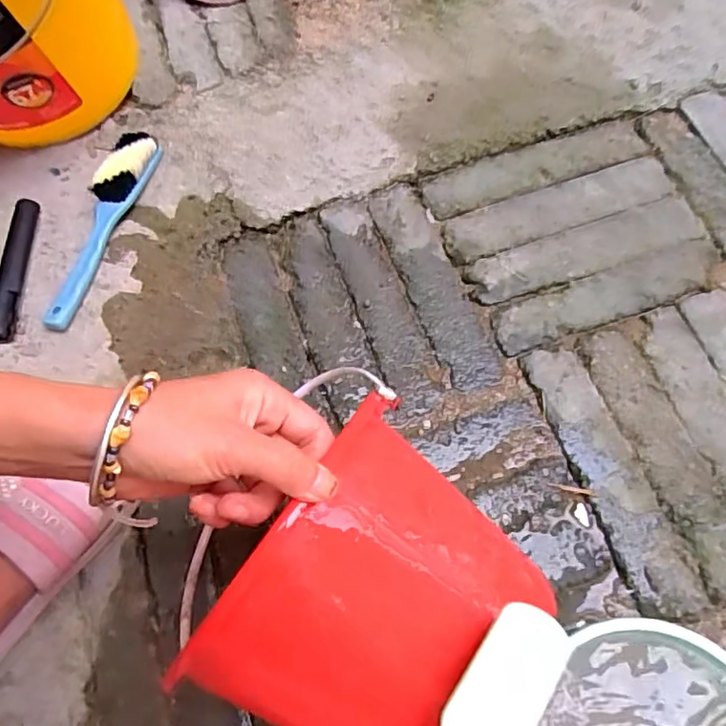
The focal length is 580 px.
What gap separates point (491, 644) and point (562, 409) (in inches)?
10.70

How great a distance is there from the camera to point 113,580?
0.465m

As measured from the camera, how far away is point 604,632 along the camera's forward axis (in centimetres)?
34.6

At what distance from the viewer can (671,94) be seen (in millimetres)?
620

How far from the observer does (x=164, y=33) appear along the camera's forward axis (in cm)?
68.2

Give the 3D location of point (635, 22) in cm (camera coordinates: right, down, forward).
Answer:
(31.9, -39.8, 66.0)

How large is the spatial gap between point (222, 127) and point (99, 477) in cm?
50.1

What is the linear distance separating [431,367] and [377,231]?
154 millimetres

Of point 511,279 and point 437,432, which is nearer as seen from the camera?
point 437,432

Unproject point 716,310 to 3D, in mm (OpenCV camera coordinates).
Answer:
(328, -48, 530)

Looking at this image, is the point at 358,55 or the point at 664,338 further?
the point at 358,55

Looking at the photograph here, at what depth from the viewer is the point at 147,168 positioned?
2.002ft

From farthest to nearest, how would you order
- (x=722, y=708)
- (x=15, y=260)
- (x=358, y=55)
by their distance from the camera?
(x=358, y=55) > (x=15, y=260) > (x=722, y=708)

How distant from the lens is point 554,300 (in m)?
0.547

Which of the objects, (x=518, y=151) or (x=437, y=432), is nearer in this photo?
(x=437, y=432)

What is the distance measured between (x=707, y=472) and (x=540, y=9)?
1.841 feet

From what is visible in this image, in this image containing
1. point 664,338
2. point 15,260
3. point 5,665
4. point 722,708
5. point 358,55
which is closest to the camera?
point 722,708

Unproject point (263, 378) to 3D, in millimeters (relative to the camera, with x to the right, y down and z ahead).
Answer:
(-51, 8, 300)

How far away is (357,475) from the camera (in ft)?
1.019

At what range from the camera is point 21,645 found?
451mm

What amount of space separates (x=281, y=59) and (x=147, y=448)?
22.47 inches

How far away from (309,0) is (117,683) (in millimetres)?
744

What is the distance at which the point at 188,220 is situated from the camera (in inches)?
23.44
